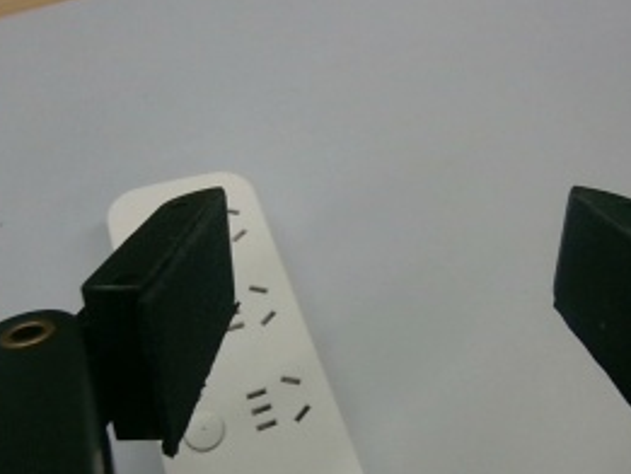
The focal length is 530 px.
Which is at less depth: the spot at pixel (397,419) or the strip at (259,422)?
the strip at (259,422)
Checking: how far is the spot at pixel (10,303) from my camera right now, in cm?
24.5 cm
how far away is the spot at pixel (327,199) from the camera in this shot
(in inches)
11.6 in
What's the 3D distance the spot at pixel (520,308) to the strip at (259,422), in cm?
15.2 cm
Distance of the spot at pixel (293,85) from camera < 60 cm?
yep
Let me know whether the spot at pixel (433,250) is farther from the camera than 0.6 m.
nope
